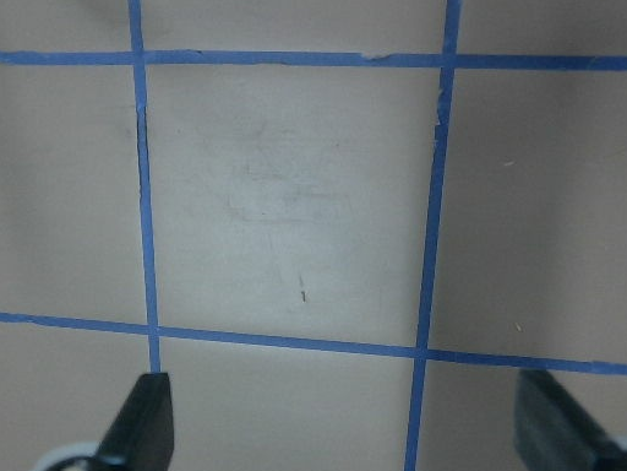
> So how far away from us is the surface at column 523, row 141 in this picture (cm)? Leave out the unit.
43
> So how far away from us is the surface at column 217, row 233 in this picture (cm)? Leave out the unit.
48
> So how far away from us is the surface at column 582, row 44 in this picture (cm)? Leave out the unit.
41
